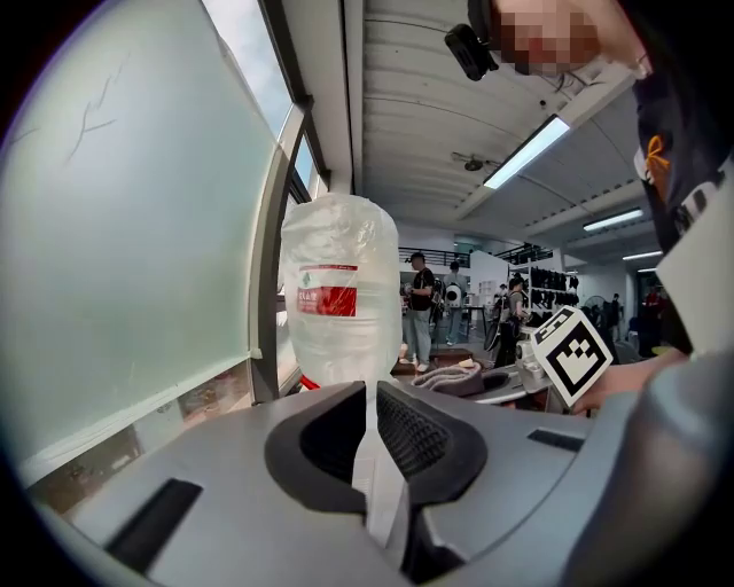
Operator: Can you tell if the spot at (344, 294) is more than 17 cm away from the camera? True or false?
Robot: True.
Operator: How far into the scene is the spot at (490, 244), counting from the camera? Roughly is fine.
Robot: 389 cm.
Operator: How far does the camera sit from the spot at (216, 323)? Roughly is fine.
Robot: 55 cm.
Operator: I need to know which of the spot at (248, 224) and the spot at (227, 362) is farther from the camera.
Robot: The spot at (248, 224).
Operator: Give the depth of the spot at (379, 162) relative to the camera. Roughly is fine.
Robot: 190 cm.
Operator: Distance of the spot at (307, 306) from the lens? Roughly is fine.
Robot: 34 cm.
